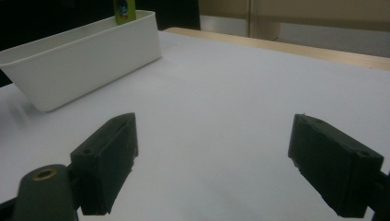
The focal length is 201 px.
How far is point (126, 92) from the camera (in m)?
0.36
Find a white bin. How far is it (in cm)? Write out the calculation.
Location: (83, 60)
Edge pixels: (14, 84), (158, 39)
Size in pixels = sqrt((158 - 14)**2 + (84 - 39)**2) = 151 px
Physical size ~ 25.8 cm
Distance from the camera = focal length * physical size / size in pixels = 201 * 25.8 / 151 = 34.3 cm
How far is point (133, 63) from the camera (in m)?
0.41
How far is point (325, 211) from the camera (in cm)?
16.5
